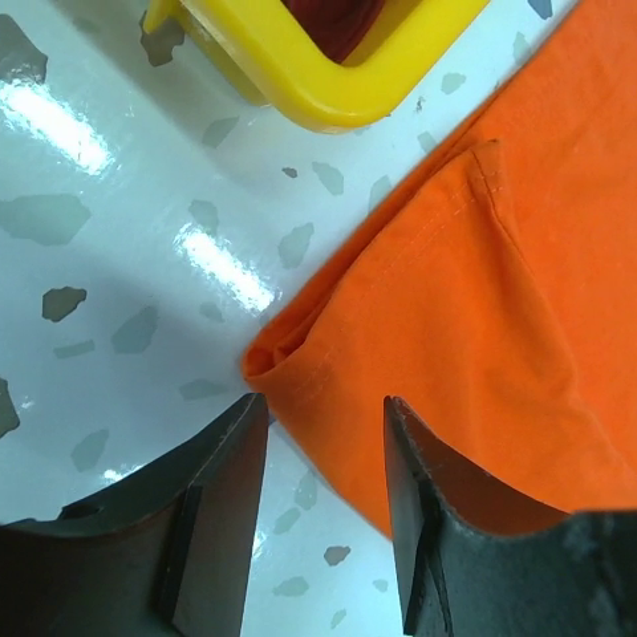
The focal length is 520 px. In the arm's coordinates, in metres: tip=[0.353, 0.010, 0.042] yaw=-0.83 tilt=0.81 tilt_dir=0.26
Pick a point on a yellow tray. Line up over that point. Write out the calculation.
Yellow tray: pixel (254, 39)
Going straight down, the gripper lands at: (293, 387)
Gap right in the image ≈ -0.026 m
Gap up in the image ≈ 0.085 m
Image right, in the arm's axes = (cos(yaw), sin(yaw)) = (cos(-0.83), sin(-0.83)) = (0.675, -0.738)
Image up, in the arm's axes = (-sin(yaw), cos(yaw)) = (0.738, 0.675)
Move = gap right × image right + gap up × image up = -0.026 × (0.675, -0.738) + 0.085 × (0.738, 0.675) = (0.045, 0.077) m
New position = tip + move = (0.353, 0.010) + (0.045, 0.077) = (0.398, 0.087) m
Distance to move = √(0.045² + 0.077²) = 0.089 m
Lined up to begin with (within 0.02 m)? 0.089 ≥ 0.02, so no
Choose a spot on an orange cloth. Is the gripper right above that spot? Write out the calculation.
Orange cloth: pixel (558, 285)
Going straight down, the gripper lands at: (293, 387)
Gap right in the image ≈ 0.128 m
Gap up in the image ≈ 0.029 m
Image right, in the arm's axes = (cos(yaw), sin(yaw)) = (cos(-0.83), sin(-0.83)) = (0.675, -0.738)
Image up, in the arm's axes = (-sin(yaw), cos(yaw)) = (0.738, 0.675)
Move = gap right × image right + gap up × image up = 0.128 × (0.675, -0.738) + 0.029 × (0.738, 0.675) = (0.108, -0.075) m
New position = tip + move = (0.353, 0.010) + (0.108, -0.075) = (0.461, -0.065) m
Distance to move = √(0.108² + (-0.075)²) = 0.131 m
Lined up (within 0.02 m)? 0.131 ≥ 0.02, so no
